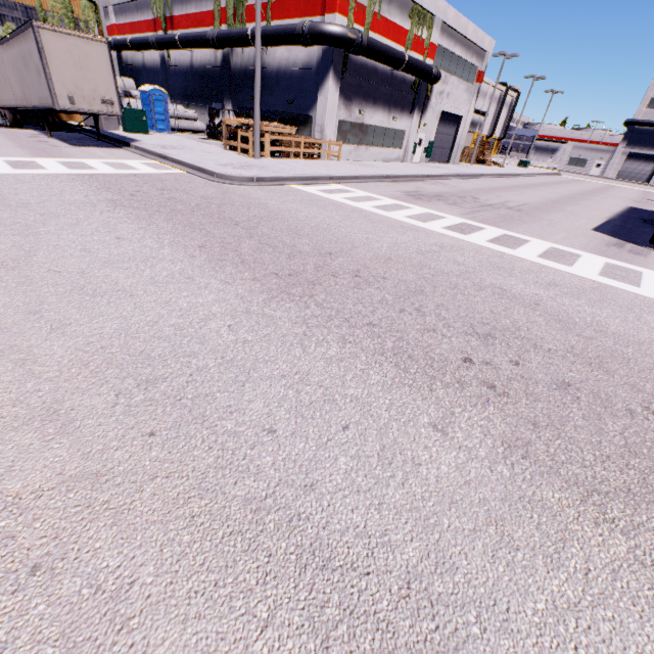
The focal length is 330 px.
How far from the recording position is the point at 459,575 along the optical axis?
6.82ft

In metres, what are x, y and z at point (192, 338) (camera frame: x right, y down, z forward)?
(-1.58, 0.14, 3.84)

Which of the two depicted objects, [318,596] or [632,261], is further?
[632,261]

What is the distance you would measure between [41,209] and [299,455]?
8.21 m

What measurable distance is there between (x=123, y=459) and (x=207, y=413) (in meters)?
0.70

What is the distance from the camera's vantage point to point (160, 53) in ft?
104

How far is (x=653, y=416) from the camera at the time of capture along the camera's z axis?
3.67 metres

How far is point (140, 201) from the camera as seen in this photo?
8570mm

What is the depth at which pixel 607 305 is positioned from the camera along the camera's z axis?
6.39m

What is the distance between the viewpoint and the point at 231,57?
25781 mm

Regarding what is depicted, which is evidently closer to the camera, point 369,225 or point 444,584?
point 444,584

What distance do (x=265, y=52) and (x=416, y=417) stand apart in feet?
96.1

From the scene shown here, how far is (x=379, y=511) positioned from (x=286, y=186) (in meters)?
13.0

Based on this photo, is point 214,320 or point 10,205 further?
point 10,205

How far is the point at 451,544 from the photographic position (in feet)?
7.34

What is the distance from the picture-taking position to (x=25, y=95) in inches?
642

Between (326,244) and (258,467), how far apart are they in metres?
5.74

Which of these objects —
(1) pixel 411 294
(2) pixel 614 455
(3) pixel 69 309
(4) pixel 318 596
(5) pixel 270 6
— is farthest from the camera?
(5) pixel 270 6

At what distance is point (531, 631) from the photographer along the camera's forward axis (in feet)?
6.18

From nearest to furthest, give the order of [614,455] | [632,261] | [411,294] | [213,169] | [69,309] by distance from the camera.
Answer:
[614,455], [69,309], [411,294], [632,261], [213,169]

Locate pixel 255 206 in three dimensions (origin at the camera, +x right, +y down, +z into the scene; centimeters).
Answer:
(-209, -354, 963)

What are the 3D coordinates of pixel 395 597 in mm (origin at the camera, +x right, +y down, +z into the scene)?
(410, 1606, 1942)

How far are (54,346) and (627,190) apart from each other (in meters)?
54.3
